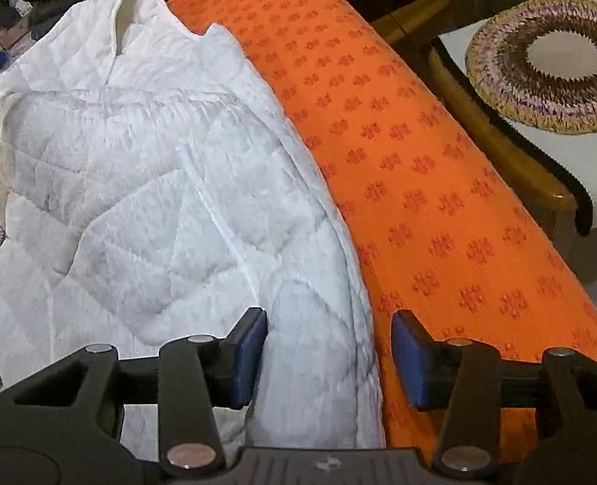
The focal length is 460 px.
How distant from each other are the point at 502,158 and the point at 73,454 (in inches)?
26.93

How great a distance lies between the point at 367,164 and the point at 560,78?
22.81 inches

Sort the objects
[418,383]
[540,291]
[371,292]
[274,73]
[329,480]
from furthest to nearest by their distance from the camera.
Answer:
[274,73] > [371,292] > [540,291] > [418,383] > [329,480]

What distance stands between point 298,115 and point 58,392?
246 mm

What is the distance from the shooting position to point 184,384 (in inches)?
3.16

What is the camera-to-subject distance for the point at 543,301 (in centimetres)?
17.1

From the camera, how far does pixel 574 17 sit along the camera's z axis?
674mm

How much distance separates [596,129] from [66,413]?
707mm

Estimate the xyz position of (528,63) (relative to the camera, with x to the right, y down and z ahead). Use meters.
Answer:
(0.379, -0.293, 0.669)

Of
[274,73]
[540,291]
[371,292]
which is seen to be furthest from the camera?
[274,73]

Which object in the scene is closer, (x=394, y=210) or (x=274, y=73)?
(x=394, y=210)

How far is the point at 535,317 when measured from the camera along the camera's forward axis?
16.8 cm

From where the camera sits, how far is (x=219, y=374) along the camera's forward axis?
94mm

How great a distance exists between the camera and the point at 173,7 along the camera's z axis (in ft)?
1.637

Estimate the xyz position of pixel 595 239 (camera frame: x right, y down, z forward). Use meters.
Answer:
(0.655, 0.004, 0.890)

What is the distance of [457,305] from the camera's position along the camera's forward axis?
185 millimetres

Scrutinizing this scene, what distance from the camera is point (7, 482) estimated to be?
4.7 centimetres

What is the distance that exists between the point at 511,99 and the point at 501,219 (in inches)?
21.76

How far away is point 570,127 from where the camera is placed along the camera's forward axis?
58.3cm

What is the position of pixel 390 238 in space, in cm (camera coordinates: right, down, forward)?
(4.3, -0.2, 21.7)

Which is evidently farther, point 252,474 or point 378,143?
point 378,143

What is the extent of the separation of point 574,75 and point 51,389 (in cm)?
78.5

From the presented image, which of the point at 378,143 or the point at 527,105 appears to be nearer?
the point at 378,143
